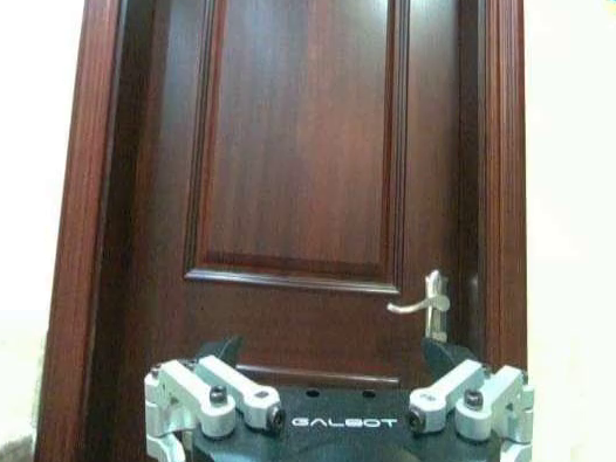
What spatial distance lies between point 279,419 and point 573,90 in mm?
797

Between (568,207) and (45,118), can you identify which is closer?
(568,207)

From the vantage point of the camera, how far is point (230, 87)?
32.46 inches

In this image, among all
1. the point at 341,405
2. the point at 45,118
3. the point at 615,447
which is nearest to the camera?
the point at 341,405

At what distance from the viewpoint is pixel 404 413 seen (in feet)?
0.442

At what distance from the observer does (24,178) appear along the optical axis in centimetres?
74.1

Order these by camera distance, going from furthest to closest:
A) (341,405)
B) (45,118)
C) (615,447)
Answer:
(45,118) → (615,447) → (341,405)

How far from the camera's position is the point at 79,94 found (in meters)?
0.721

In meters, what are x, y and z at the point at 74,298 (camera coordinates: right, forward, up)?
(-0.416, 0.687, -0.091)

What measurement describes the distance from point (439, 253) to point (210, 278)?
18.55 inches

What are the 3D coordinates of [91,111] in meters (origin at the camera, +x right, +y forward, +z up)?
(-0.405, 0.718, 0.169)

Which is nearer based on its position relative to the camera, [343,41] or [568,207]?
[568,207]

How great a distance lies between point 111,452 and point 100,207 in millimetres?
360

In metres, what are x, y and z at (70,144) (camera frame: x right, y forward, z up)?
(-0.440, 0.713, 0.121)

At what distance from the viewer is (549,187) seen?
0.683 m

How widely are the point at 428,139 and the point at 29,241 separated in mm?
801

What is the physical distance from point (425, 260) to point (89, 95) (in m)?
0.697

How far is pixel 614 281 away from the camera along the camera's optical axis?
66.4 centimetres

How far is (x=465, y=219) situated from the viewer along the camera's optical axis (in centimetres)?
75.0

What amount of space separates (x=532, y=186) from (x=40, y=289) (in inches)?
36.30

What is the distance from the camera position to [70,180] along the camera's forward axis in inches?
27.84

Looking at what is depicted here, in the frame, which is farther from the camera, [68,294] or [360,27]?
[360,27]

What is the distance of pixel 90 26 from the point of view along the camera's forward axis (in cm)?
73.4
